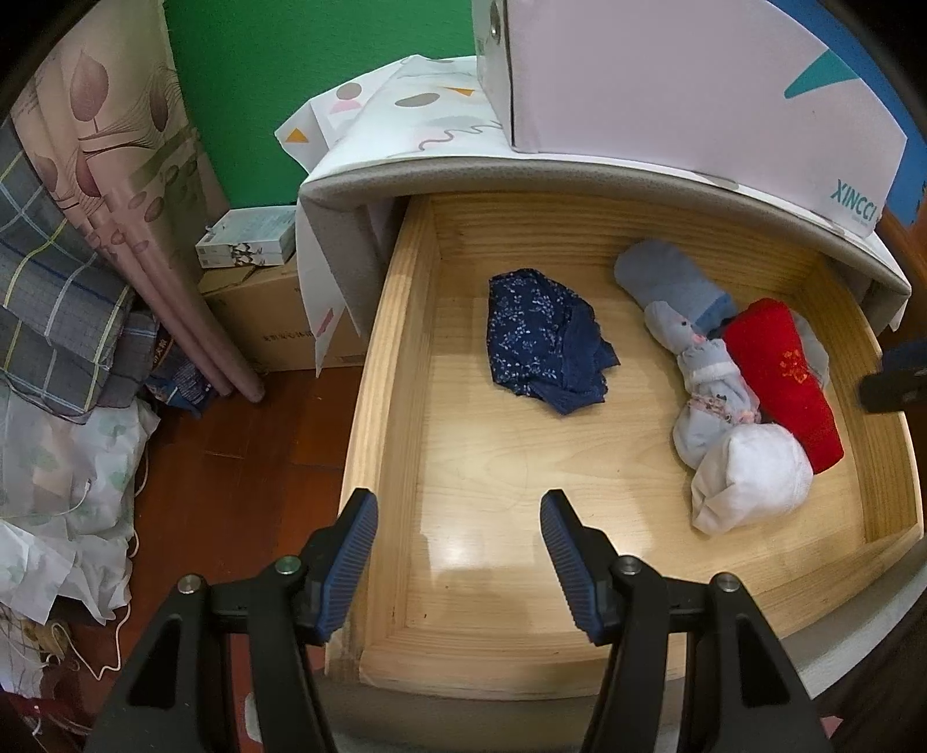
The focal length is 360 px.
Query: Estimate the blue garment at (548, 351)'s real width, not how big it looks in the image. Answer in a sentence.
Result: The span of the blue garment at (548, 351) from edge to edge is 81 mm.
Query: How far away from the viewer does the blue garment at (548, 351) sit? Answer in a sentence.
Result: The blue garment at (548, 351) has a depth from the camera of 201 mm.
